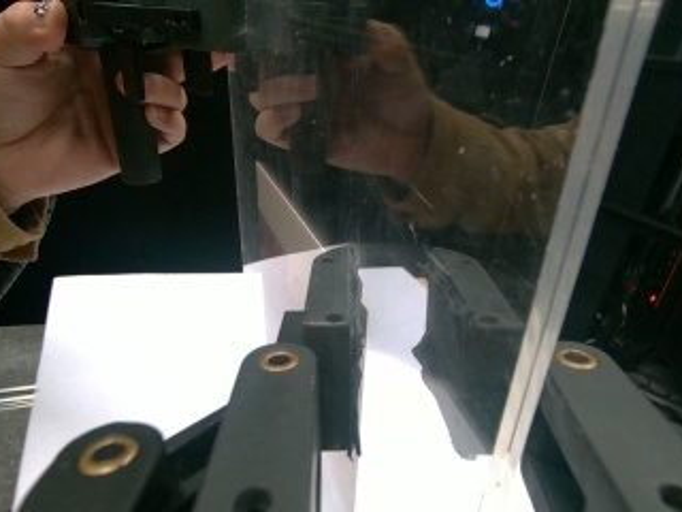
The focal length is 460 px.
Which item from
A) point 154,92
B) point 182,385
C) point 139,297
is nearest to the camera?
point 154,92

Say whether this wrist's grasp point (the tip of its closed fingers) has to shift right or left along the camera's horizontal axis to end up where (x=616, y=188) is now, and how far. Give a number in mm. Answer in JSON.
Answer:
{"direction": "right", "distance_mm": 934}

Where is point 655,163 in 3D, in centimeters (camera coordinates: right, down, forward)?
(101.5, -30.0, 145.0)

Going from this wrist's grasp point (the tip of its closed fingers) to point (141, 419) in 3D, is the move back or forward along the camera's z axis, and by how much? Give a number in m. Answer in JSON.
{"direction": "forward", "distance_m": 0.267}

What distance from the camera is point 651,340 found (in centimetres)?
187.2

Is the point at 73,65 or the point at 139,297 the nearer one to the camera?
the point at 73,65

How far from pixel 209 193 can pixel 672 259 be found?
1.786 meters

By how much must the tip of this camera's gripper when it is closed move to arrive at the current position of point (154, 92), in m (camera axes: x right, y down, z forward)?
(-0.118, -0.099, 0.153)

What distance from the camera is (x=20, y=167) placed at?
29.4 centimetres

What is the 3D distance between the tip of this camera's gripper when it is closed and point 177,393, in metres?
0.358

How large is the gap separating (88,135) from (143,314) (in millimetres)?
261

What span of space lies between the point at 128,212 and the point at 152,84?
1038mm

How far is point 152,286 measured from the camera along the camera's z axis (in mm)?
565

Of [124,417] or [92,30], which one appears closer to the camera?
[92,30]

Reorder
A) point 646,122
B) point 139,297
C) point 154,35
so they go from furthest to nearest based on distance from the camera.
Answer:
point 646,122 → point 139,297 → point 154,35

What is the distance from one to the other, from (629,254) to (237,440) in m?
1.979

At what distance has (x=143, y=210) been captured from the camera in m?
1.212

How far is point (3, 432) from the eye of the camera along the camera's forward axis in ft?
3.597

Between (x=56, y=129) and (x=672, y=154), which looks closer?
(x=56, y=129)

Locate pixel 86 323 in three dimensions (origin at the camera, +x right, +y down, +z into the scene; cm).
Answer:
(-25.9, 6.8, 47.9)

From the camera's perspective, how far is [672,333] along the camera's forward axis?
1.778m

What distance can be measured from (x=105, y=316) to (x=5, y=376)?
102.3cm

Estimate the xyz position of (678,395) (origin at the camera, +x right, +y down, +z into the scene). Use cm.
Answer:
(128.6, 53.2, 170.5)

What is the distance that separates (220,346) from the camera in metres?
0.485

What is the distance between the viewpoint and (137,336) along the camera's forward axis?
1.562ft

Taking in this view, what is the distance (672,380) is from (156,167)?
2.088m

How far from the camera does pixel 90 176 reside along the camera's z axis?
31.0 centimetres
